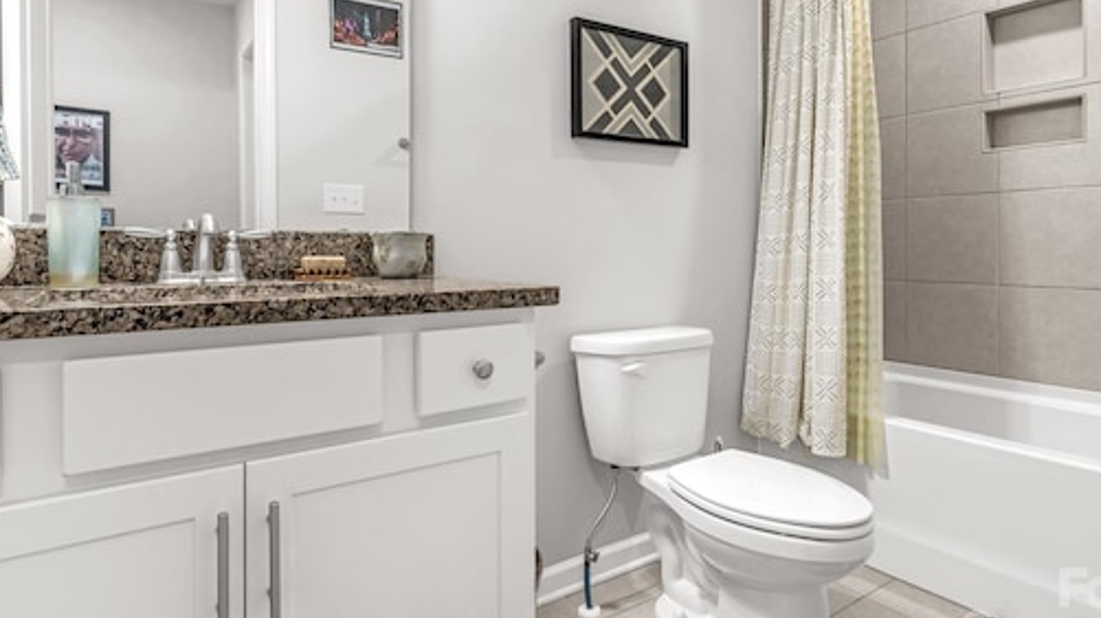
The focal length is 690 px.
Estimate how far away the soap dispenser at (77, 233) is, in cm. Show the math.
Opposite edges: (73, 161), (73, 288)
Physical span: about 22.9 cm
Apparent span = 288 - 161 = 127 px
Distance = focal length * physical span / apparent span = 690 * 22.9 / 127 = 124.4 cm
